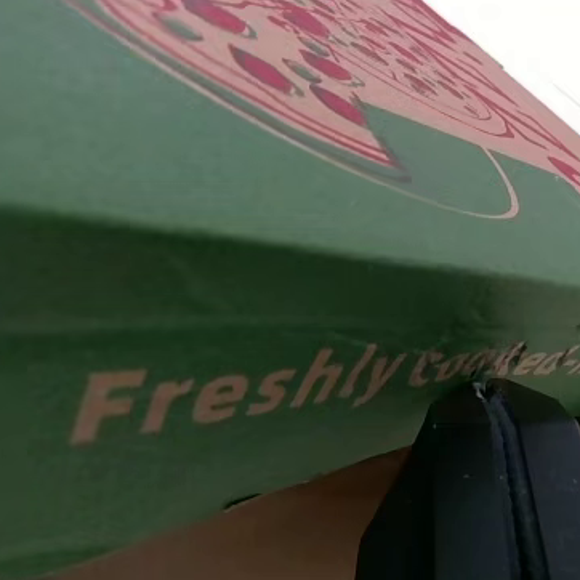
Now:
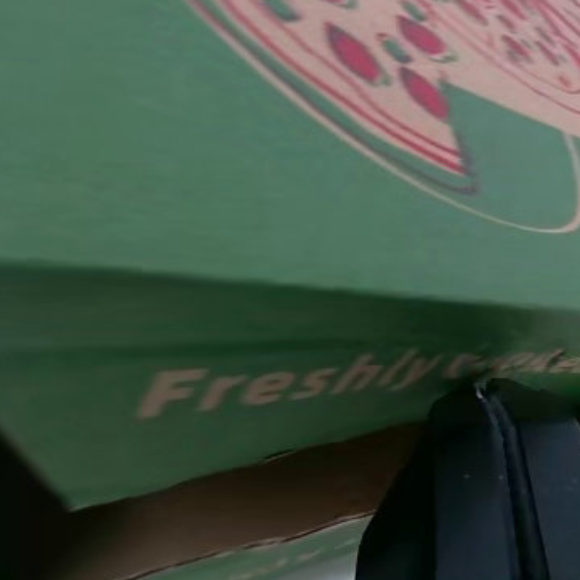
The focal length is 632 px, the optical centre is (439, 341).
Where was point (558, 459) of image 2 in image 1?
on the gripper
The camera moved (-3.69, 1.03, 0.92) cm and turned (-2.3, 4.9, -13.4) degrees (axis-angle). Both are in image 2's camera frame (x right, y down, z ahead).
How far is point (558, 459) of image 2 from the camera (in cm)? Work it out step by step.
In image 1: it moves with the camera, so can't triangulate
Estimated depth ~ 7.4 cm
